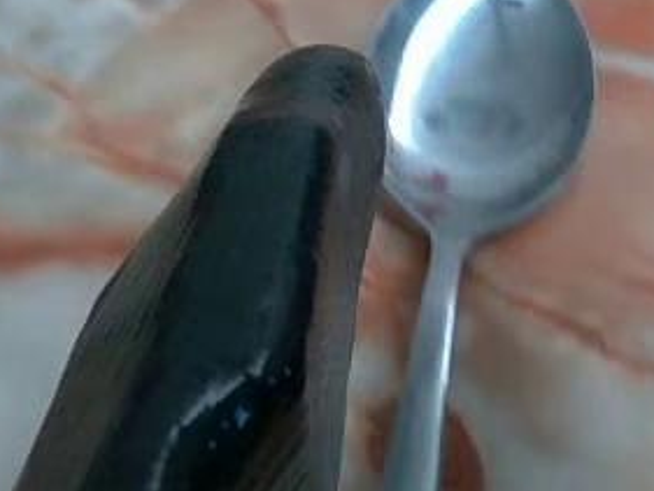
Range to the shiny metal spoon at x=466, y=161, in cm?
14.7 cm

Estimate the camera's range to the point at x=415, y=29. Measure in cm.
15.6 cm

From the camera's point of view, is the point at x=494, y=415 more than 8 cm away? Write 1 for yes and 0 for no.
1

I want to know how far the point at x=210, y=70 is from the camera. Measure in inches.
6.7 in

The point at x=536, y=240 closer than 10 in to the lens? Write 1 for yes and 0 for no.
1

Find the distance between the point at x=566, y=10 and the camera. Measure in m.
0.156 m

